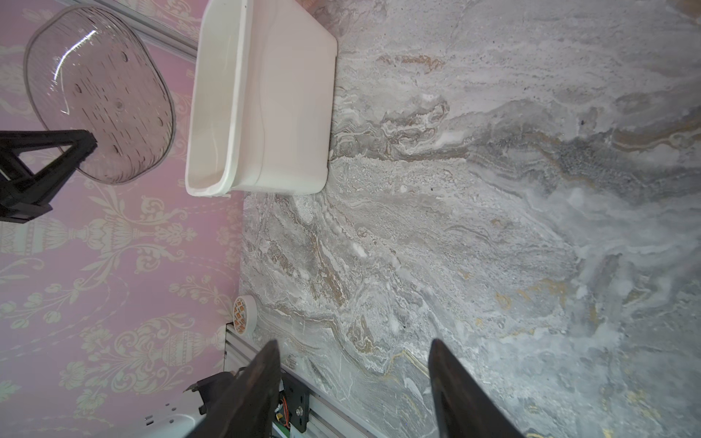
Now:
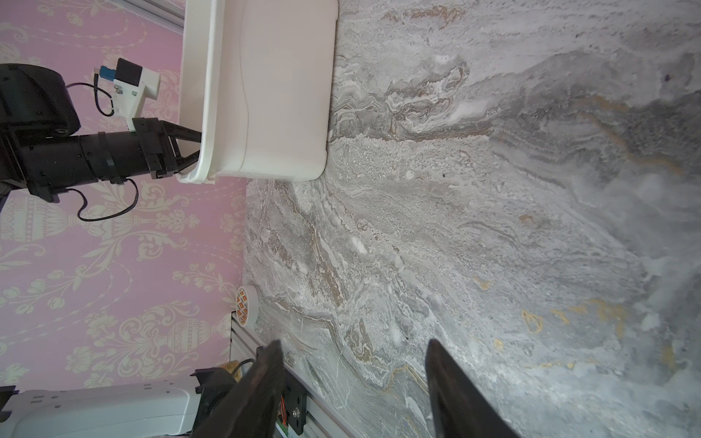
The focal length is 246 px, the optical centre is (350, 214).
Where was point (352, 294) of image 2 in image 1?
[353, 294]
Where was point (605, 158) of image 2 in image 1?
[547, 176]
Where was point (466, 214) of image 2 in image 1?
[450, 220]
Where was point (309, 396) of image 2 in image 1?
[312, 395]
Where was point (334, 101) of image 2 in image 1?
[334, 125]
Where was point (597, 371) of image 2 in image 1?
[549, 333]
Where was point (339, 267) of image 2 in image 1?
[341, 270]
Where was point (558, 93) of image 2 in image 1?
[514, 129]
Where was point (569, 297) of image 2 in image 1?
[528, 279]
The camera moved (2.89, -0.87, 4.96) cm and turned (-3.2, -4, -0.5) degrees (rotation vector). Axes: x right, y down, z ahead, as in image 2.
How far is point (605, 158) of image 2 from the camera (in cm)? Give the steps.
Match in image 1: (547, 176)
Lens distortion: small
Corrected for the turn = (547, 176) rotated by (3.2, 4, 0.5) degrees = (580, 161)
Shift in x = 580 - 605 = -25 px
Pixels from centre = 580 - 350 = 230 px
Depth = (focal length * move right - pixels from centre * move ahead) / shift = (246 * 2.89 - 230 * 4.96) / (-25) = (710.94 - 1140.8) / (-25) = -429.86 / (-25) = 17.2 cm
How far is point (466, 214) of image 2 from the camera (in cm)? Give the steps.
Match in image 1: (450, 220)
Lens distortion: small
Corrected for the turn = (450, 220) rotated by (3.2, 4, 0.5) degrees = (471, 207)
Shift in y = 207 - 214 = -7 px, too small to triangulate
Estimated depth ~ 23.2 cm
